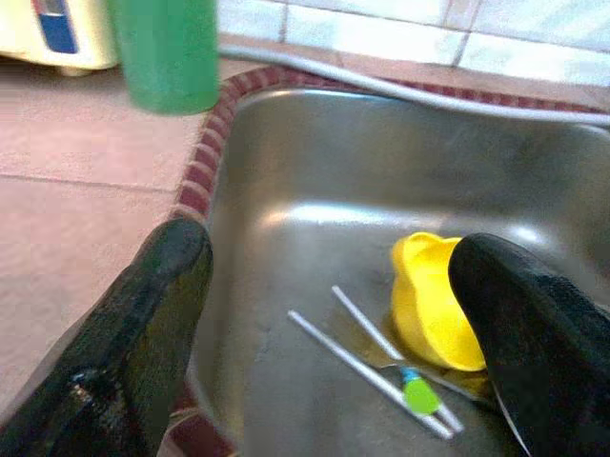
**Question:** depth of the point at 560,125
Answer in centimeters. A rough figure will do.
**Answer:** Roughly 36 cm

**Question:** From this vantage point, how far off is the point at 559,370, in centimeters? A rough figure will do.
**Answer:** Roughly 6 cm

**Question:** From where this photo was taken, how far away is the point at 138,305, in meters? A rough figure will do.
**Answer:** Roughly 0.06 m

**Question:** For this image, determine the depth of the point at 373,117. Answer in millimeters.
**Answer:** Roughly 349 mm

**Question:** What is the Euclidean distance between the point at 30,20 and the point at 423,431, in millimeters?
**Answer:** Roughly 352 mm

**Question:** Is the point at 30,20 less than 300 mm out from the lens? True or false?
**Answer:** True

